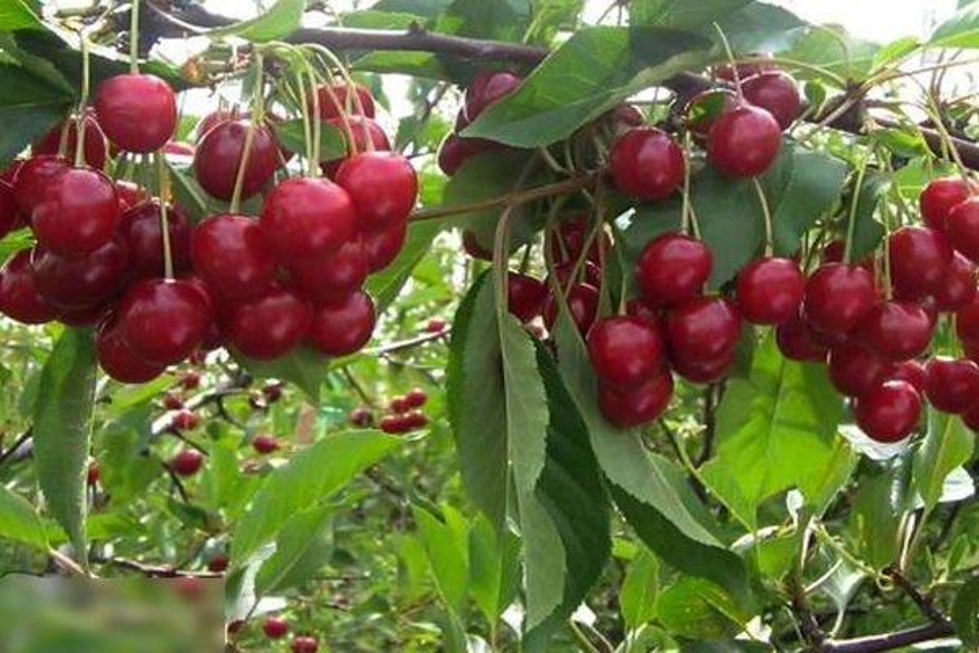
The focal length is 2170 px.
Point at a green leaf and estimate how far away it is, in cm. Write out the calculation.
Pixel: (66, 431)
Endpoints: (67, 328), (79, 559)
Apparent size = √((79 - 67)² + (559 - 328)²) = 231 px
Physical size ≈ 5.9 cm
Distance = focal length × physical size / apparent size = 2170 × 5.9 / 231 = 55.4 cm
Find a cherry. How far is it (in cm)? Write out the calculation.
Pixel: (305, 219)
Endpoints: (261, 229), (353, 208)
Apparent size = √((353 - 261)² + (229 - 208)²) = 94 px
Physical size ≈ 2.0 cm
Distance = focal length × physical size / apparent size = 2170 × 2.0 / 94 = 46.2 cm
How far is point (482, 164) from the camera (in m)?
0.560
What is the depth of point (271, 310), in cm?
48.6
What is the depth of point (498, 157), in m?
0.562
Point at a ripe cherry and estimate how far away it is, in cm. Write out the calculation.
Pixel: (136, 111)
Endpoints: (98, 85), (172, 137)
Apparent size = √((172 - 98)² + (137 - 85)²) = 90 px
Physical size ≈ 2.0 cm
Distance = focal length × physical size / apparent size = 2170 × 2.0 / 90 = 48.2 cm
